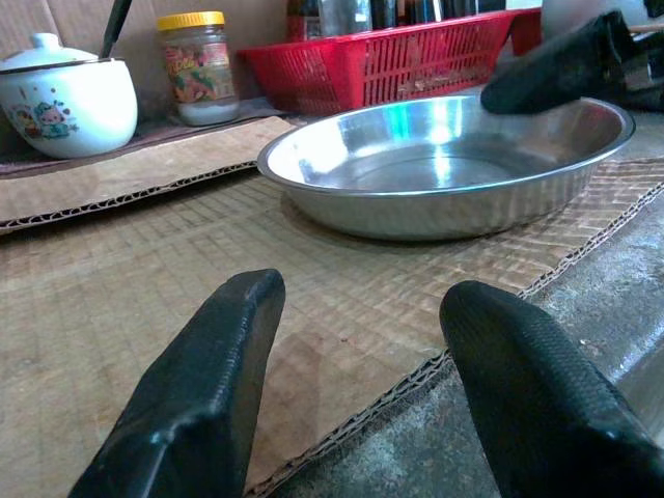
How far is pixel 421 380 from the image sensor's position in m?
0.11

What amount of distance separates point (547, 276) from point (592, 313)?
0.02 meters

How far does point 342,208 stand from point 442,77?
0.41 m

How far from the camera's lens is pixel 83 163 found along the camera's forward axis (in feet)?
1.23

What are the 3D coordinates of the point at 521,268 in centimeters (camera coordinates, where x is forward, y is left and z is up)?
(13.9, -6.2, -0.6)

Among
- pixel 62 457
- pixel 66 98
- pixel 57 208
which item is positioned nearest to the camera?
pixel 62 457

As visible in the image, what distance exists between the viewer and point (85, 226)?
0.23 metres

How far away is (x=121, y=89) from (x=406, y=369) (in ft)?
1.35

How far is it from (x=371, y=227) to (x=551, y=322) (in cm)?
9.6

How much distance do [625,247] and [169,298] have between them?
6.66 inches

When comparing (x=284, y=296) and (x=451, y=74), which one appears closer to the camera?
(x=284, y=296)

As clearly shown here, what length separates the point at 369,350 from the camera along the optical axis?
113 mm

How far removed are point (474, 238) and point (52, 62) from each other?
15.08 inches

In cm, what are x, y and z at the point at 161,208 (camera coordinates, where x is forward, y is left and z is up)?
(24.3, 9.9, 2.4)

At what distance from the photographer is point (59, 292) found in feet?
0.54

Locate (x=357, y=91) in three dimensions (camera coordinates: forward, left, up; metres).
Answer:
(0.429, -0.025, 0.160)

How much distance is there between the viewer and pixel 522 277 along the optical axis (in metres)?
0.13

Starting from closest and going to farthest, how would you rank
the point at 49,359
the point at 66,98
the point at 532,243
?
1. the point at 49,359
2. the point at 532,243
3. the point at 66,98

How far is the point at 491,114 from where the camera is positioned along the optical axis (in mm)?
242

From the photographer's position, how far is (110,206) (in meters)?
0.23

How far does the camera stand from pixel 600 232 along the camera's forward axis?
5.96 inches

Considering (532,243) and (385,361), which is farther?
(532,243)
